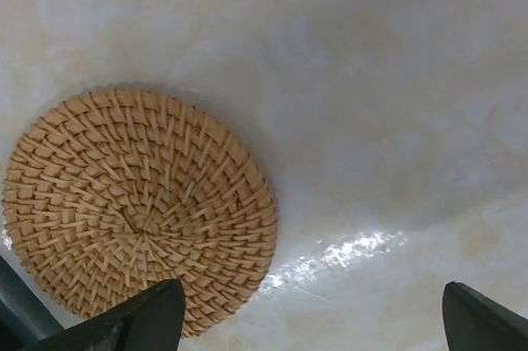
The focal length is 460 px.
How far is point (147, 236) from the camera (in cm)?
16.7
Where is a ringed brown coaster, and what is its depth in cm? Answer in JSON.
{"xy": [138, 201], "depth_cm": 16.1}
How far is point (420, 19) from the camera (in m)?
0.142
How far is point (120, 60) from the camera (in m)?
0.147
